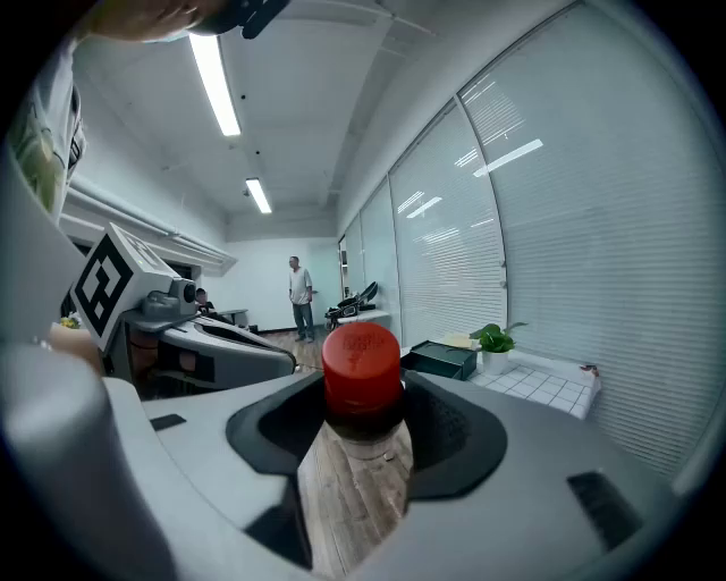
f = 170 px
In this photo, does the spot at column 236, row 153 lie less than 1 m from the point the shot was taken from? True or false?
false
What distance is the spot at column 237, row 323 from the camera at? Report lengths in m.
3.900 m
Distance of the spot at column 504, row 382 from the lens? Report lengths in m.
0.449 m
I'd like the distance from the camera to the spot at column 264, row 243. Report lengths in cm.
418.3 cm
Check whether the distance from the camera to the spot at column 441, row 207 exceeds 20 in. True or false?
true
